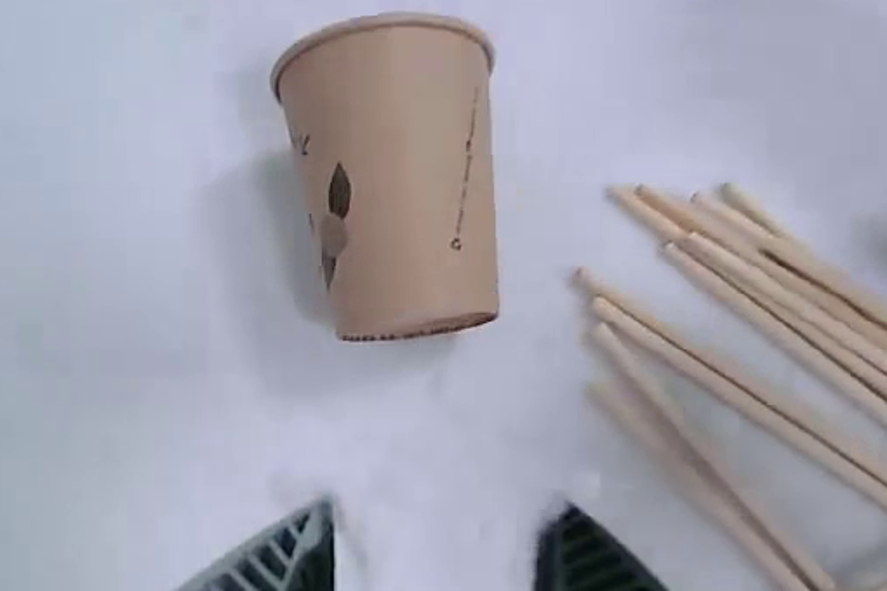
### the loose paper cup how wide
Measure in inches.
The loose paper cup is approximately 2.2 inches in width.

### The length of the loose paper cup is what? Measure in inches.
The true length of the loose paper cup, not its pixel size, is 3.4 inches.

